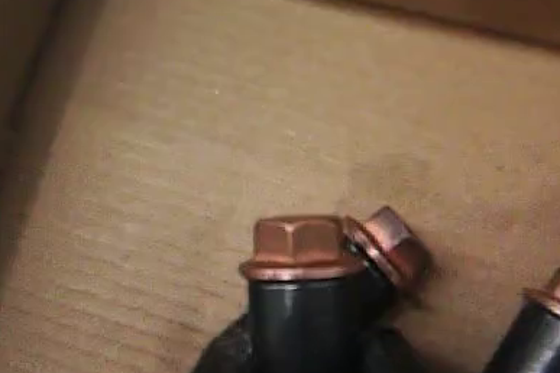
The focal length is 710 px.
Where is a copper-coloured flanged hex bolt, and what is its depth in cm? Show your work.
Position in the image: (294, 246)
Edge pixels: (298, 215), (302, 279)
Size in the image = √((302 − 298)² + (279 − 215)²) = 64 px
Real size ≈ 1.0 cm
Depth = focal length × real size ÷ size in the image = 710 × 1.0 ÷ 64 = 11.1 cm
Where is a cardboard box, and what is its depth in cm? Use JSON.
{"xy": [102, 65], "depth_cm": 17.3}
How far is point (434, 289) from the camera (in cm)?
15.5
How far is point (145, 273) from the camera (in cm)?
16.2
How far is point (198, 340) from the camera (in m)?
0.16
